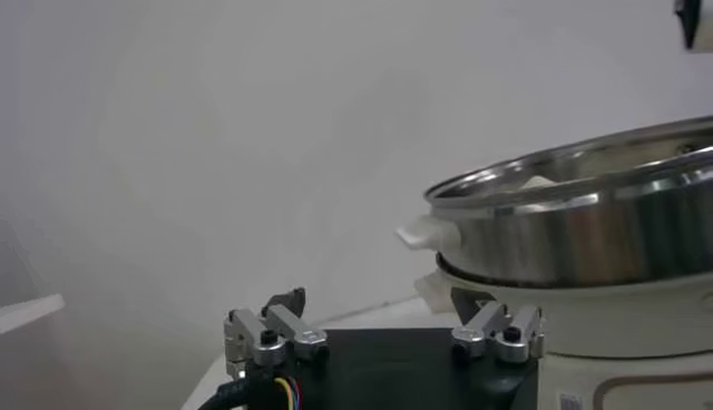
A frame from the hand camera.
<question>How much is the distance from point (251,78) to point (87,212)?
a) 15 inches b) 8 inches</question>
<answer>a) 15 inches</answer>
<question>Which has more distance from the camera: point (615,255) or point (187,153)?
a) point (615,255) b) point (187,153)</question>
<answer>b) point (187,153)</answer>
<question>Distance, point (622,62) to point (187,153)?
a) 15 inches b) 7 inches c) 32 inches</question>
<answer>c) 32 inches</answer>
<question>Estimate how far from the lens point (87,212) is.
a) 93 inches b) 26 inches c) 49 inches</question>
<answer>b) 26 inches</answer>
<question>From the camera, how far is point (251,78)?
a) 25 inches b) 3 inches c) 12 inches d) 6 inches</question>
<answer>a) 25 inches</answer>
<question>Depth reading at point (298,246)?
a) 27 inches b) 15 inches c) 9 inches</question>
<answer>a) 27 inches</answer>
